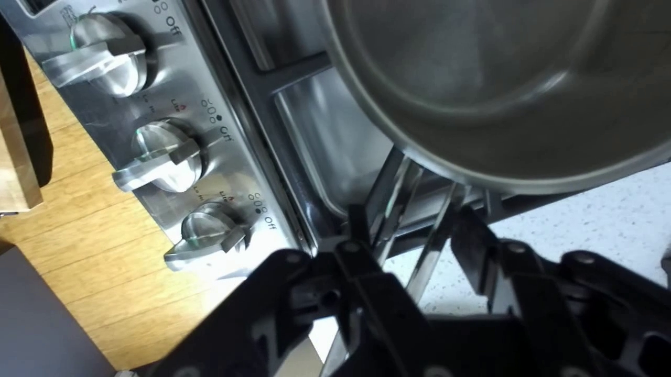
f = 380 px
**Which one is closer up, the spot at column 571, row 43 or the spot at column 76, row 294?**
the spot at column 571, row 43

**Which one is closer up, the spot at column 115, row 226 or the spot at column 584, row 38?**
the spot at column 584, row 38

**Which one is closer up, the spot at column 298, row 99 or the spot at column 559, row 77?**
the spot at column 559, row 77

